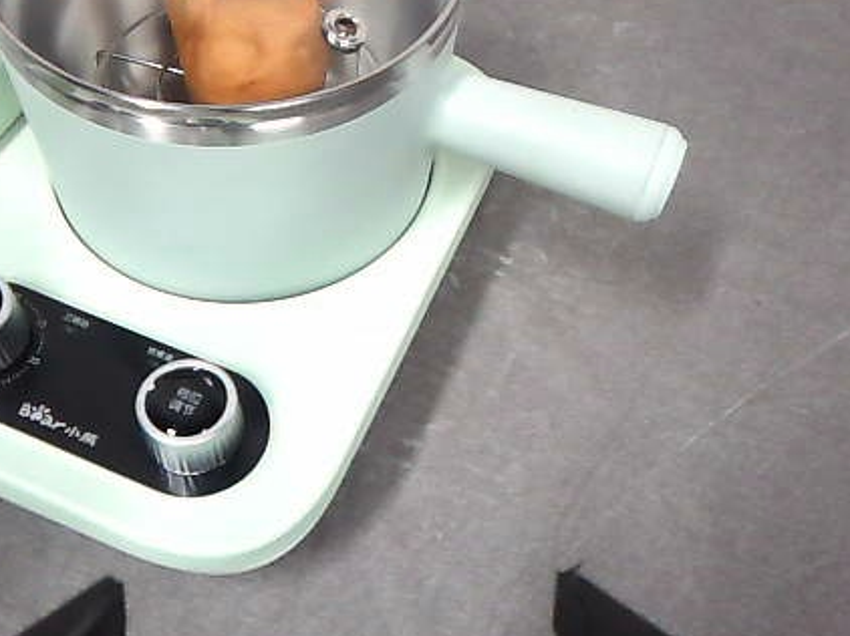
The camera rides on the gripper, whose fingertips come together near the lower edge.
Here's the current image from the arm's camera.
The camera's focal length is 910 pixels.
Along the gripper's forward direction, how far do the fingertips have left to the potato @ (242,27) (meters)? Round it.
0.22

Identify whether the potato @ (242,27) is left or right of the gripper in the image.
left

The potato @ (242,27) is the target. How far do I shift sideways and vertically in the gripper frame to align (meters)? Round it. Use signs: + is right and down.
[-0.03, -0.07]

